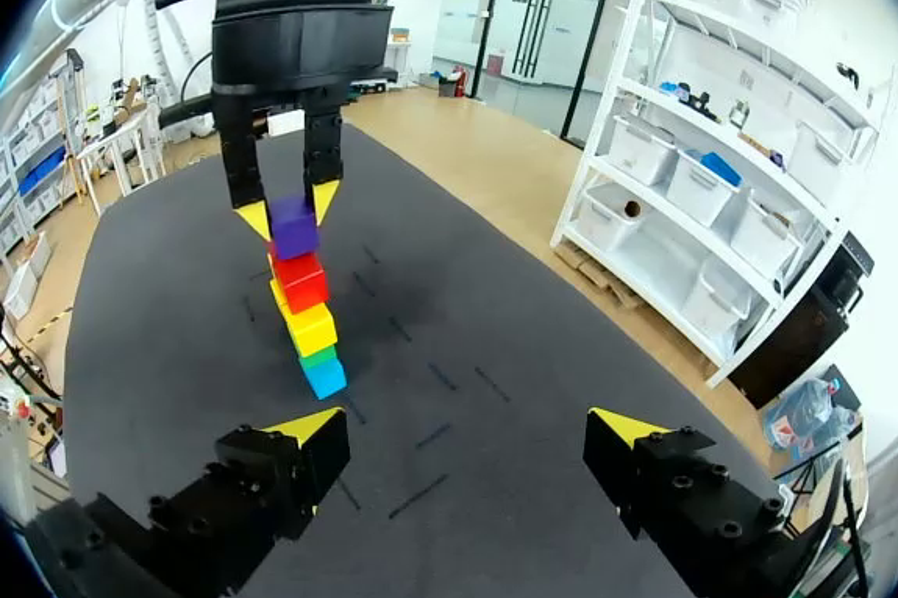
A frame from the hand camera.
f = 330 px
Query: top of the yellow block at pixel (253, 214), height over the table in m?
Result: 0.166
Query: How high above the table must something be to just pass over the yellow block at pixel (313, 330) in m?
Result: 0.089
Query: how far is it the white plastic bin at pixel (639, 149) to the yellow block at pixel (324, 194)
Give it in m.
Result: 1.356
